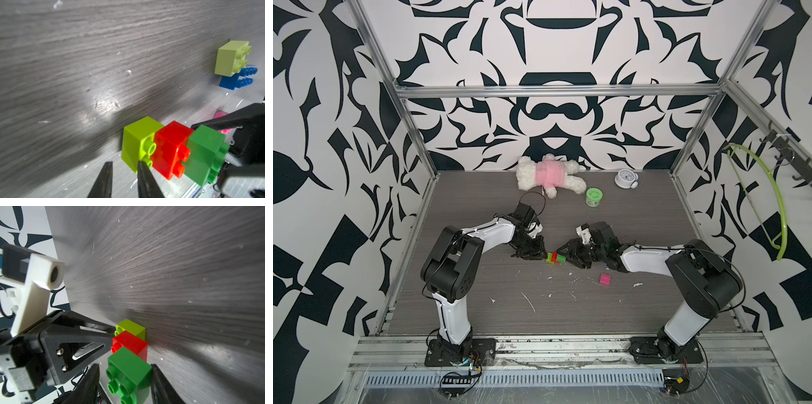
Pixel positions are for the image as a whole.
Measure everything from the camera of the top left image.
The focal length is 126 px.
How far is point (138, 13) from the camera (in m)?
0.079
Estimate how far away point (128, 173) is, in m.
0.135
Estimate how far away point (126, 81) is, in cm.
9.2
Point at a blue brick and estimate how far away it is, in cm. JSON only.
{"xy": [237, 78], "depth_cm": 16.9}
